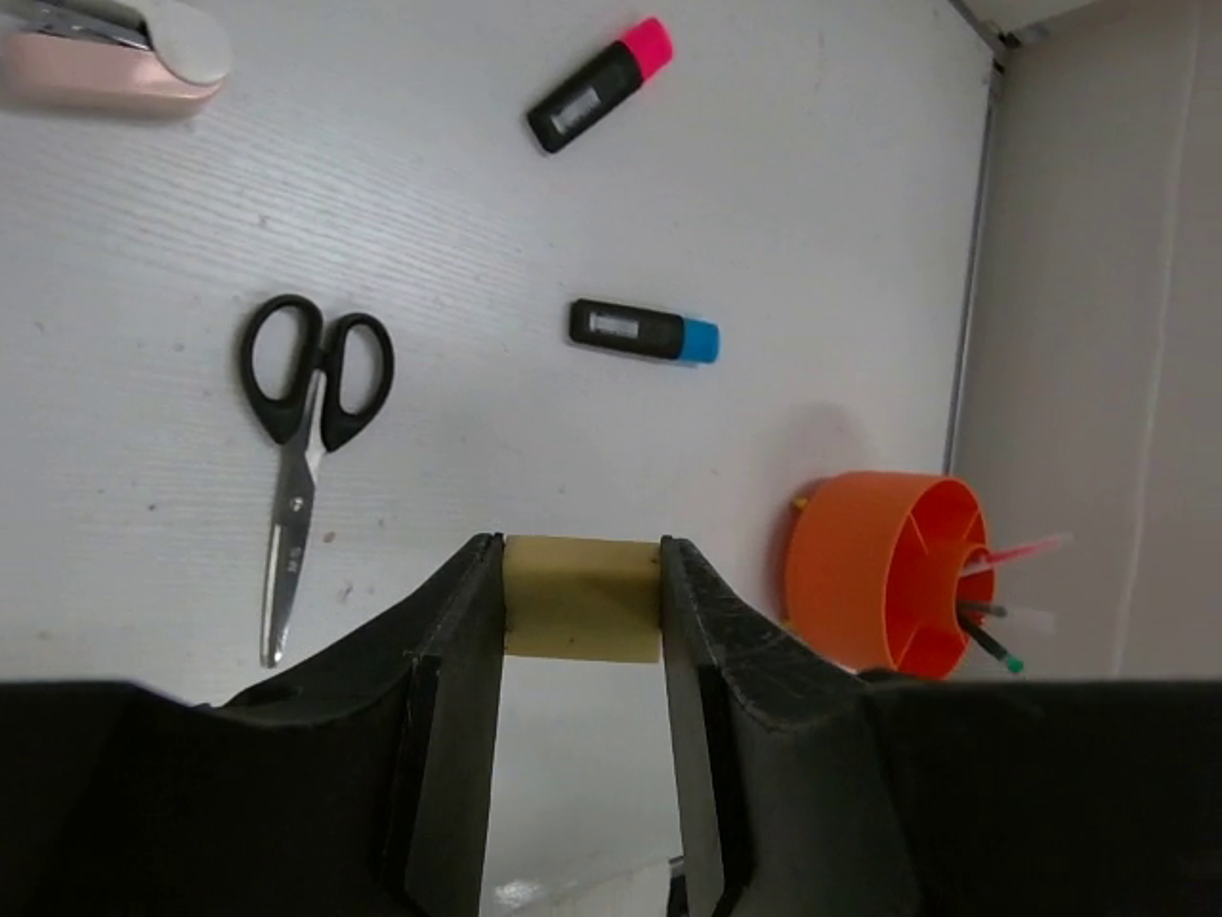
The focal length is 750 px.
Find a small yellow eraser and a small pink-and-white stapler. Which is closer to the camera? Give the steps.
Small yellow eraser: at (583, 600), depth ≈ 14.0 cm
Small pink-and-white stapler: at (134, 56), depth ≈ 25.1 cm
Compare the depths: 14.0 < 25.1
Answer: small yellow eraser
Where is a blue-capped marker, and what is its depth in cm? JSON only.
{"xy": [663, 335], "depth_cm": 43.1}
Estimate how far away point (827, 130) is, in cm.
54.1
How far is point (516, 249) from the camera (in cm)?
38.1
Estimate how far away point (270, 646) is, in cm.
31.8
